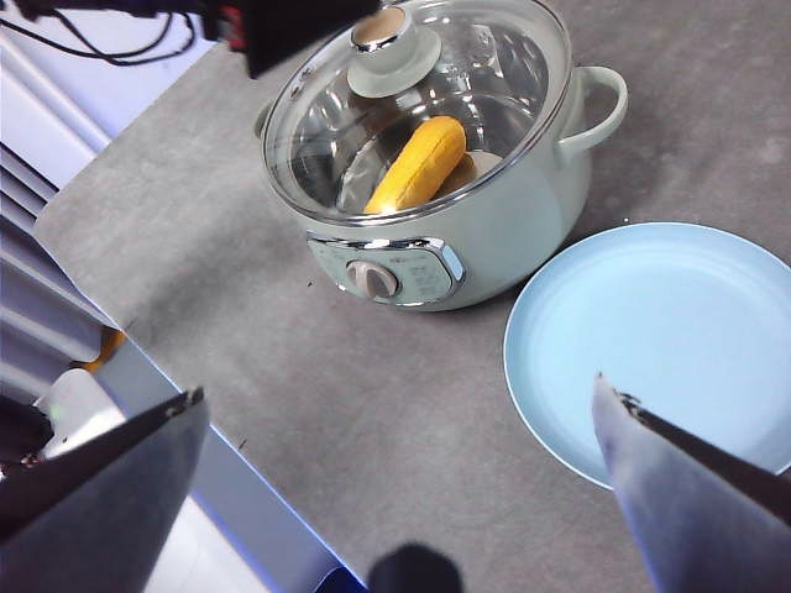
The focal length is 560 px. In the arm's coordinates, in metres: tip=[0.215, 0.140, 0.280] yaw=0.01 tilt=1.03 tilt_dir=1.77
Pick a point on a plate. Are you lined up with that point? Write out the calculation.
Plate: at (671, 308)
Going straight down, the gripper lands at: (531, 587)
Error right in the picture ~ 0.123 m
Error up in the picture ~ 0.172 m
Picture right, in the arm's axes = (cos(yaw), sin(yaw)) = (cos(0.01), sin(0.01)) = (1.000, 0.010)
Picture up, in the arm's axes = (-sin(yaw), cos(yaw)) = (-0.010, 1.000)
Move = error right * picture right + error up * picture up = 0.123 * (1.000, 0.010) + 0.172 * (-0.010, 1.000) = (0.121, 0.173) m
Goal = tip + move = (0.215, 0.140) + (0.121, 0.173) = (0.336, 0.313) m
Distance to move = sqrt(0.121**2 + 0.173**2) = 0.211 m
Lined up (within 0.02 m)? 0.211 >= 0.02, so no
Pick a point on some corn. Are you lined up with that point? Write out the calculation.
Corn: at (435, 147)
Going straight down, the gripper lands at: (531, 587)
Error right in the picture ~ -0.028 m
Error up in the picture ~ 0.308 m
Picture right, in the arm's axes = (cos(yaw), sin(yaw)) = (cos(0.01), sin(0.01)) = (1.000, 0.010)
Picture up, in the arm's axes = (-sin(yaw), cos(yaw)) = (-0.010, 1.000)
Move = error right * picture right + error up * picture up = -0.028 * (1.000, 0.010) + 0.308 * (-0.010, 1.000) = (-0.031, 0.308) m
Goal = tip + move = (0.215, 0.140) + (-0.031, 0.308) = (0.184, 0.448) m
Distance to move = sqrt((-0.031)**2 + 0.308**2) = 0.310 m
Lined up (within 0.02 m)? 0.310 >= 0.02, so no
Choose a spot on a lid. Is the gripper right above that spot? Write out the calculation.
Lid: at (487, 64)
Going straight down, the gripper lands at: (531, 587)
Error right in the picture ~ 0.023 m (measured parallel to the ground, though from here the point appears left of the landing spot)
Error up in the picture ~ 0.376 m
Picture right, in the arm's axes = (cos(yaw), sin(yaw)) = (cos(0.01), sin(0.01)) = (1.000, 0.010)
Picture up, in the arm's axes = (-sin(yaw), cos(yaw)) = (-0.010, 1.000)
Move = error right * picture right + error up * picture up = 0.023 * (1.000, 0.010) + 0.376 * (-0.010, 1.000) = (0.019, 0.376) m
Goal = tip + move = (0.215, 0.140) + (0.019, 0.376) = (0.234, 0.516) m
Distance to move = sqrt(0.019**2 + 0.376**2) = 0.376 m
Lined up (within 0.02 m)? 0.376 >= 0.02, so no
